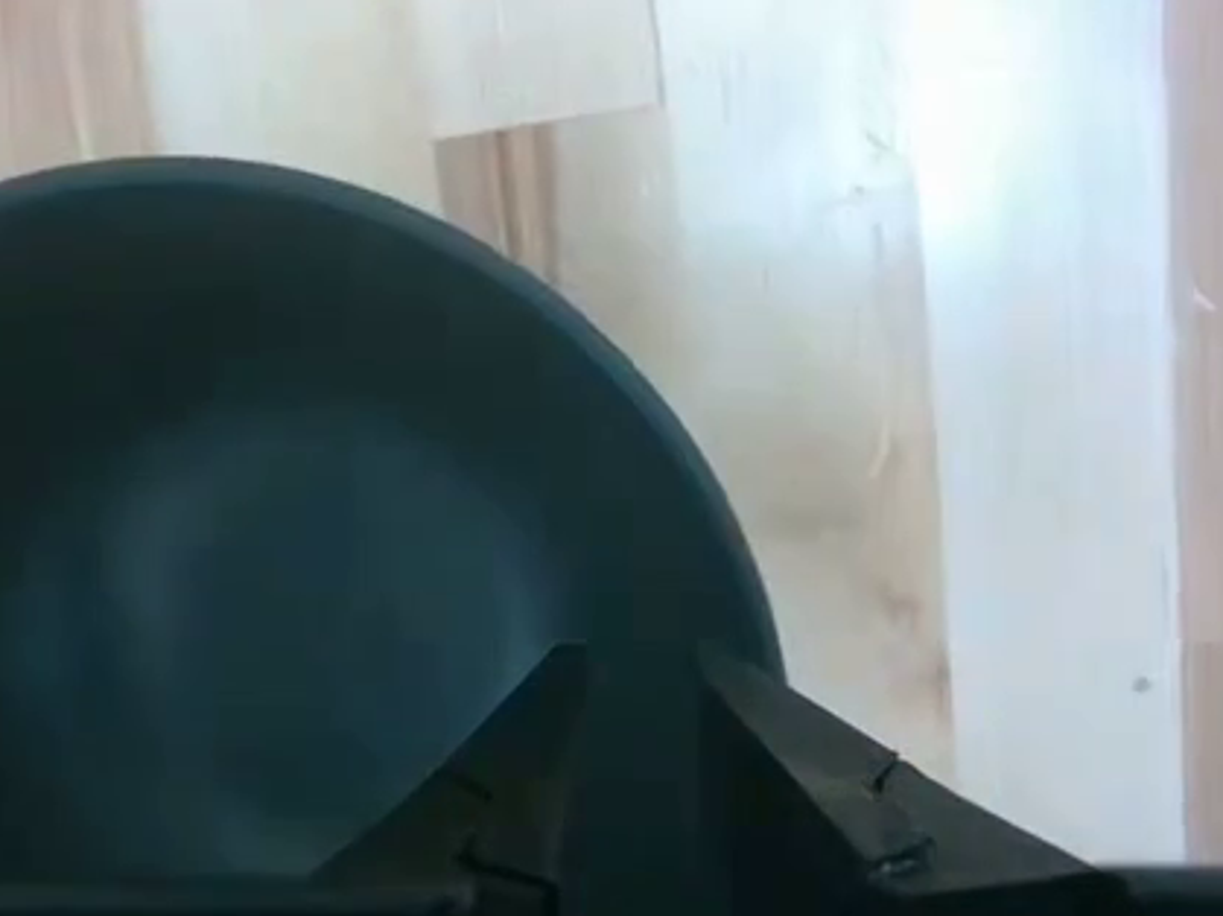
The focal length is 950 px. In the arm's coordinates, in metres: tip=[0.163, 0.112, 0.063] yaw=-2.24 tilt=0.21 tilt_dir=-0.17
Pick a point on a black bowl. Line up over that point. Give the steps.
Black bowl: pixel (179, 471)
Spot straight below the gripper: (636, 582)
Error right in the picture: about -0.084 m
Error up in the picture: about 0.015 m
Picture right, in the arm's axes = (cos(yaw), sin(yaw)) = (cos(-2.24), sin(-2.24)) = (-0.620, -0.784)
Picture up, in the arm's axes = (-sin(yaw), cos(yaw)) = (0.784, -0.620)
Move = error right * picture right + error up * picture up = -0.084 * (-0.620, -0.784) + 0.015 * (0.784, -0.620) = (0.064, 0.057) m
New position = tip + move = (0.163, 0.112) + (0.064, 0.057) = (0.227, 0.169) m
Length of the move = sqrt(0.064^2 + 0.057^2) = 0.086 m
Already lined up (within 0.02 m)? 0.086 >= 0.02, so no
